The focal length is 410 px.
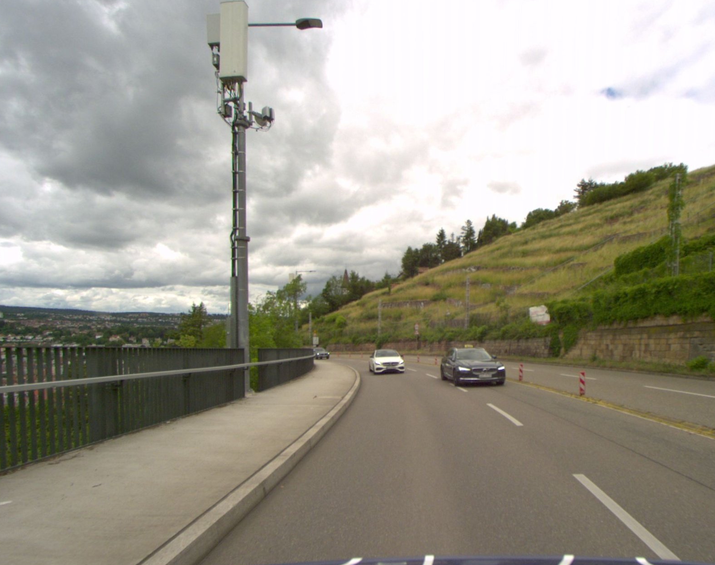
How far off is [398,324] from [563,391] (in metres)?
52.3

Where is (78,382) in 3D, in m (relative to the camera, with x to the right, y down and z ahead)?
(-3.45, 1.32, 5.83)

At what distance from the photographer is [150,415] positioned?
7.16 meters

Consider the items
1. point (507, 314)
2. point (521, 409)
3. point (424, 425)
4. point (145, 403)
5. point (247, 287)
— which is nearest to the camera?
point (145, 403)

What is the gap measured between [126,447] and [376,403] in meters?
6.90

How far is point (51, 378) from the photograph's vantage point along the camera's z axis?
545cm

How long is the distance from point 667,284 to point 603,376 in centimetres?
487

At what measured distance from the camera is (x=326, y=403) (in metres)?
11.1

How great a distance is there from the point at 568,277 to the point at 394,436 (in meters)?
43.6

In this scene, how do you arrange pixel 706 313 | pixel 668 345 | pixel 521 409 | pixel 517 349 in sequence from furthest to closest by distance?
pixel 517 349
pixel 668 345
pixel 706 313
pixel 521 409

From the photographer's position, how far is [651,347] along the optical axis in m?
16.5

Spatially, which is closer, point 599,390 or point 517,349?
point 599,390

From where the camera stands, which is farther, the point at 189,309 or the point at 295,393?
the point at 189,309

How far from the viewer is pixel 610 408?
30.1 ft

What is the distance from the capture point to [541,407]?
9.90 metres

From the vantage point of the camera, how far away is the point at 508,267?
6672 centimetres

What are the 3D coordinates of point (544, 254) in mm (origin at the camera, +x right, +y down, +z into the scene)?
(30414, -4756, 63516)

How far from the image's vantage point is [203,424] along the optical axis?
808cm

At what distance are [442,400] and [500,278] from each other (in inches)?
2097

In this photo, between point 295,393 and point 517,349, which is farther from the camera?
point 517,349

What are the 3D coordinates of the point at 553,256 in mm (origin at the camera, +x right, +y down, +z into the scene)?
(29664, -4190, 59160)

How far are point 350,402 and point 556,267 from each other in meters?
52.4

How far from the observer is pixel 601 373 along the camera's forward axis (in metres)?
18.8
